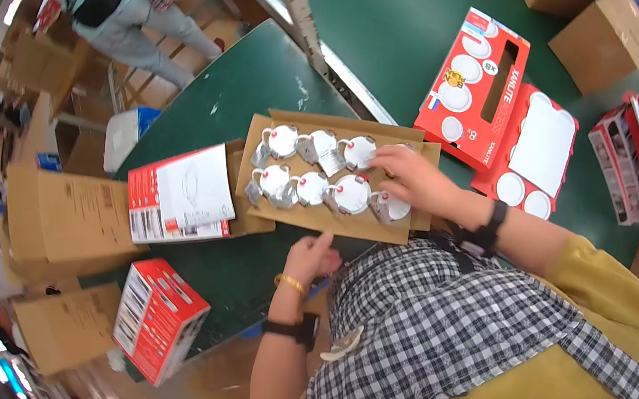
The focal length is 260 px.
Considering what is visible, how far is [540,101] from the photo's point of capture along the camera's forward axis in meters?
0.424

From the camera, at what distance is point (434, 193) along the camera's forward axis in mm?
325

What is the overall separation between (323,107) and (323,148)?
4.39 inches

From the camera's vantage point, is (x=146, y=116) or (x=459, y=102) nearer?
(x=459, y=102)

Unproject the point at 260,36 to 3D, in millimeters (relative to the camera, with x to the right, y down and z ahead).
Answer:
(-159, -401, 559)

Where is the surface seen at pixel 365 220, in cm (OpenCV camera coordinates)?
(8.5, 3.9, 48.9)

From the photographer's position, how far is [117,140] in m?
0.866

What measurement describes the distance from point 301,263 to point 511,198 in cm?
43.9

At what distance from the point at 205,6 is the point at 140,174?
5.301ft

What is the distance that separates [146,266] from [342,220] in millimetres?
469

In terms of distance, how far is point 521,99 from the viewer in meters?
0.436

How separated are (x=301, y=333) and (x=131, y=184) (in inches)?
21.18

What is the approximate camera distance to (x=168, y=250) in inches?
23.94

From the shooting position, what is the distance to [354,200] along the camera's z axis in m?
0.475

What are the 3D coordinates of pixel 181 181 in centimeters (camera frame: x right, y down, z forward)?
(-29.6, -3.4, 51.1)

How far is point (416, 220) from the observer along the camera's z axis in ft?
1.539

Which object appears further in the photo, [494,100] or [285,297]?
[494,100]

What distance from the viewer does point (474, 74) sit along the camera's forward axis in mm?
440

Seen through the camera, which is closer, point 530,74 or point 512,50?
point 512,50

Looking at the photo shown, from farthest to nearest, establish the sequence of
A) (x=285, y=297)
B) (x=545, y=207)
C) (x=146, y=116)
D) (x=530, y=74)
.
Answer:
(x=146, y=116) → (x=530, y=74) → (x=545, y=207) → (x=285, y=297)

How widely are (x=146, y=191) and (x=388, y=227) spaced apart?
55.4cm

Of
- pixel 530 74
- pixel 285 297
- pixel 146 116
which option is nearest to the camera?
pixel 285 297

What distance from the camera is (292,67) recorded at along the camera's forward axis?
0.543 metres
